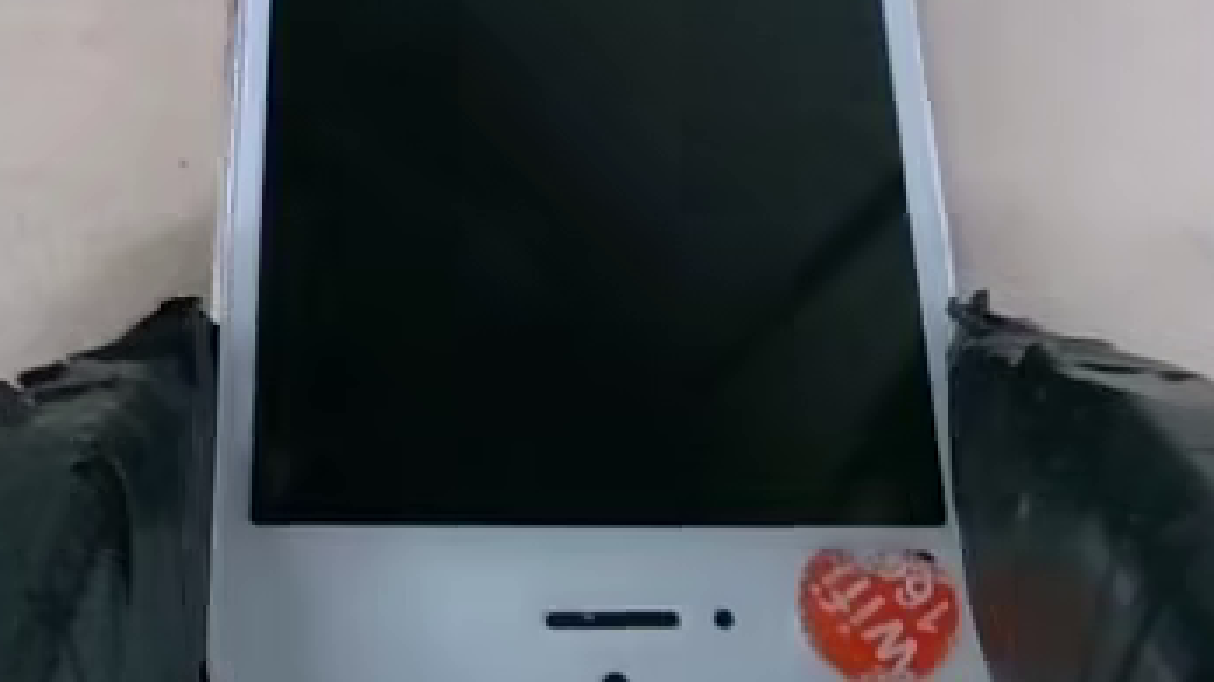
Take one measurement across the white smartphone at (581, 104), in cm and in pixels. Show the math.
Real size ~ 5.6 cm
Endpoints: (236, 104), (925, 104)
Apparent size = 925 - 236 = 689 px
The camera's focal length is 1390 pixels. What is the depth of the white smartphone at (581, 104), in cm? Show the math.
Distance = focal length * real size / apparent size = 1390 * 5.6 / 689 = 11.3 cm
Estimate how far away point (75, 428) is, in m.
0.077
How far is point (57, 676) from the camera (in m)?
0.062
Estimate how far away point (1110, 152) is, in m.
0.122
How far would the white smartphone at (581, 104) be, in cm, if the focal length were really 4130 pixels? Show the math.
Distance = focal length * real size / apparent size = 4130 * 5.6 / 689 = 33.6 cm
